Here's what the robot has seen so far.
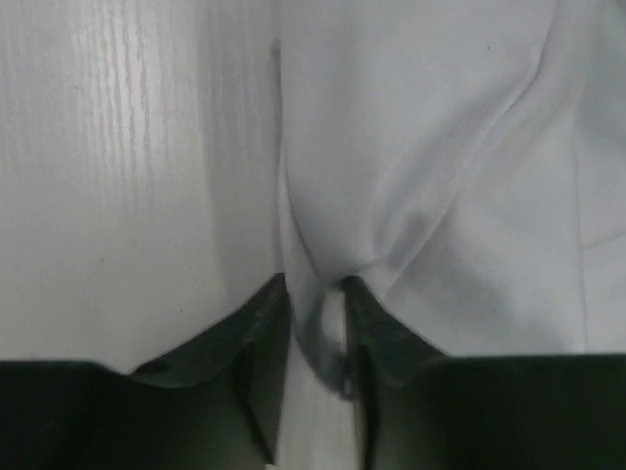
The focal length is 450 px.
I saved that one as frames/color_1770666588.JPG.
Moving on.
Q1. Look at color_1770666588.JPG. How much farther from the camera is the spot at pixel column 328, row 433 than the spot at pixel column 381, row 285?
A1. 0.02 meters.

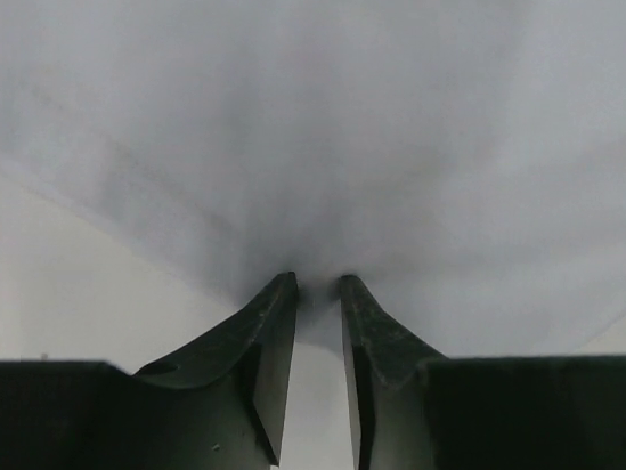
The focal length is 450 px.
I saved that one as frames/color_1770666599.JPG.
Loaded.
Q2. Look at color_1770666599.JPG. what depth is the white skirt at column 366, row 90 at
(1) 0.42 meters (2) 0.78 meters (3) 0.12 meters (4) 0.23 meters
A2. 3

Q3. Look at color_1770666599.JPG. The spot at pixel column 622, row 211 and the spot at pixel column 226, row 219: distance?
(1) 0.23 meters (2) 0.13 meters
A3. 2

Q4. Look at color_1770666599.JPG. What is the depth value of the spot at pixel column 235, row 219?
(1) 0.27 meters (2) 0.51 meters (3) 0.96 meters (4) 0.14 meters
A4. 4

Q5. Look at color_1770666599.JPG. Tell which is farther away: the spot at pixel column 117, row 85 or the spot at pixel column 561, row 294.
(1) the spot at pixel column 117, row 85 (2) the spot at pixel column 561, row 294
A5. 2

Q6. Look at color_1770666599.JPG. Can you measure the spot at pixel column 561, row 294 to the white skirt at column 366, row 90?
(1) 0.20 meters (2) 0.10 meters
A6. 2

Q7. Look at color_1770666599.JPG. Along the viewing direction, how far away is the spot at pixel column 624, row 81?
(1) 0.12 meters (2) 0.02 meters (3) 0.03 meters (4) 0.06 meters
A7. 1

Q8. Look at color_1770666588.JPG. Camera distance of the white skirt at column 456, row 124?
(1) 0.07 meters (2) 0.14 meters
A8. 2

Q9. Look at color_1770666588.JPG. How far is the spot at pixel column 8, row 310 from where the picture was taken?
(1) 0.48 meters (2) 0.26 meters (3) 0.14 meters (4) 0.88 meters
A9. 3

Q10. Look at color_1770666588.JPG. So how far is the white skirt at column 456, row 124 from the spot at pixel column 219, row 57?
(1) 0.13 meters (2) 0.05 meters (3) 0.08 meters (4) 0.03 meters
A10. 3

